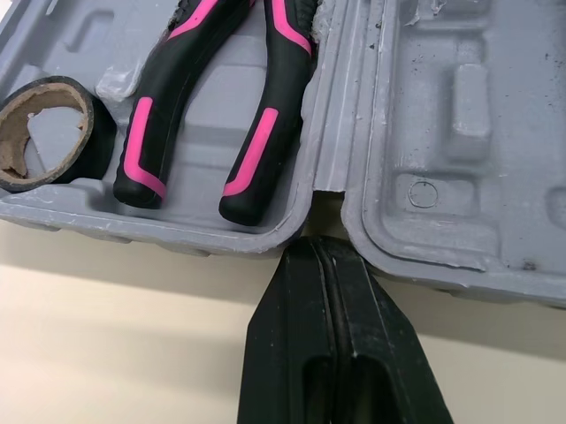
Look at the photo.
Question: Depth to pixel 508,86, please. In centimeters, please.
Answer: 10.2 centimeters

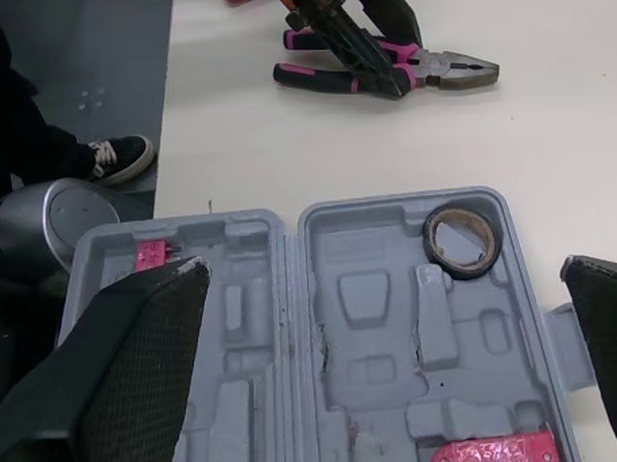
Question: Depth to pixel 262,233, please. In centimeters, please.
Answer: 30.0 centimeters

